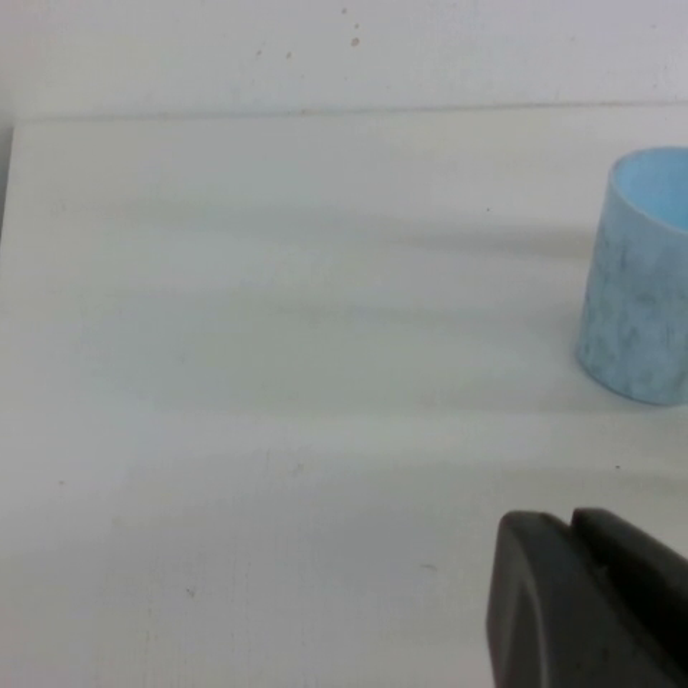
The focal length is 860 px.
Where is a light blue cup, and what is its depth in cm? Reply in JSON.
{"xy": [637, 280], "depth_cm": 33.5}
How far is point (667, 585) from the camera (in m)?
0.089
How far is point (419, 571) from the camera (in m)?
0.301
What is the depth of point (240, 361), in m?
0.389
